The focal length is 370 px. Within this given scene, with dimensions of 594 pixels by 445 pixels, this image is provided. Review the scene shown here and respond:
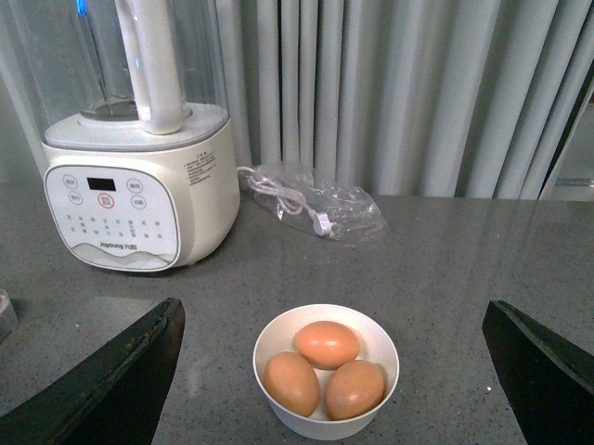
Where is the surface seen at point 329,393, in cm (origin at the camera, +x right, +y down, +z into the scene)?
(2.5, 13.1, 28.9)

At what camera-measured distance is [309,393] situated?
287 mm

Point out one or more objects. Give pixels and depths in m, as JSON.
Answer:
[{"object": "white bowl", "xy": [322, 428], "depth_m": 0.266}]

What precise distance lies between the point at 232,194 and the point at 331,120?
0.218 m

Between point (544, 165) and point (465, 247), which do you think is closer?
point (465, 247)

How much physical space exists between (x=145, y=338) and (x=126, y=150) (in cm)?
33.7

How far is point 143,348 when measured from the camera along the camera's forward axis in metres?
0.079

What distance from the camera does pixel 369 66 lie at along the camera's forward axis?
1.895ft

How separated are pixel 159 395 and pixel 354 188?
505 millimetres

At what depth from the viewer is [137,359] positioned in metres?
0.077

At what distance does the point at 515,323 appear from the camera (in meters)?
0.087

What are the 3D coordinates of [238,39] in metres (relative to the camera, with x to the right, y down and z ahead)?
(-0.085, -0.272, 0.531)

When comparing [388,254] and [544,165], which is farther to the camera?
[544,165]

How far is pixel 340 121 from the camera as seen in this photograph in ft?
2.025

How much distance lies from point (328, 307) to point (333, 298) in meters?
0.080

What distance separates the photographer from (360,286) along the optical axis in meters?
0.449

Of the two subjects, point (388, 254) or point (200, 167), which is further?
point (388, 254)

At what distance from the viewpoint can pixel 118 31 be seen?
366 millimetres
